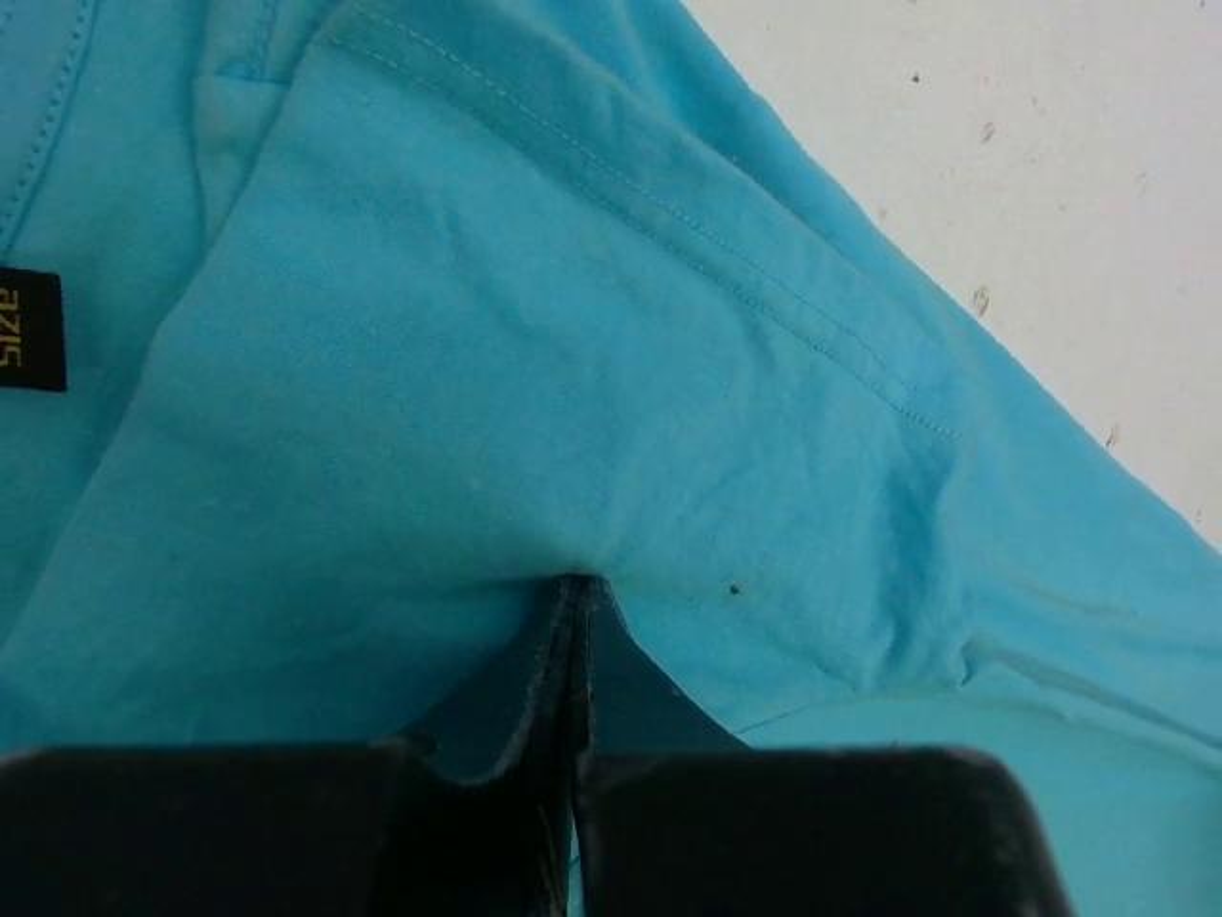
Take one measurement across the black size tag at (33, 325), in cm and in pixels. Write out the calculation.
Real size ≈ 1.6 cm
Endpoints: (33, 272), (33, 388)
Size in the image = 388 − 272 = 116 px
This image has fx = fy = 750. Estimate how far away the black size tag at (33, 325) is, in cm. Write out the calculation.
Depth = focal length × real size / size in the image = 750 × 1.6 / 116 = 10.3 cm
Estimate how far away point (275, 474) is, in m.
0.116
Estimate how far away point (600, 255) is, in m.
0.143
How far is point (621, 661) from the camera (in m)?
0.100
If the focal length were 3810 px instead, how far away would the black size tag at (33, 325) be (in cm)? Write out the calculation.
Depth = focal length × real size / size in the image = 3810 × 1.6 / 116 = 52.6 cm
